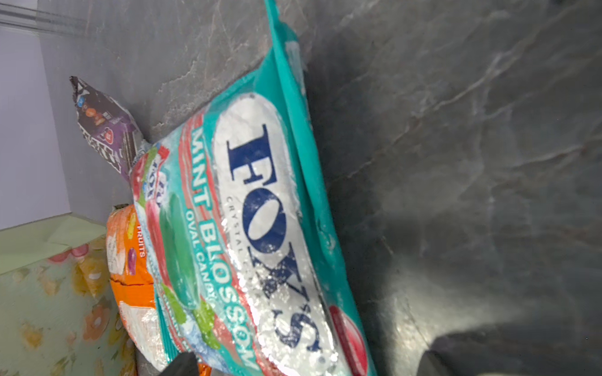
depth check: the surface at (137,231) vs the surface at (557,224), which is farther the surface at (137,231)
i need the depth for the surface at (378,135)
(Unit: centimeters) 9.6 centimetres
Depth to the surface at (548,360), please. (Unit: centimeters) 7.0 centimetres
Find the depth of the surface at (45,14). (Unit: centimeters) 55.3 centimetres
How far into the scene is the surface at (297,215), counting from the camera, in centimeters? 9.6 centimetres
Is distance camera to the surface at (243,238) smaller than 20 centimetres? yes
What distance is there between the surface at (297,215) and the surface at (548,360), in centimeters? 7.2 centimetres
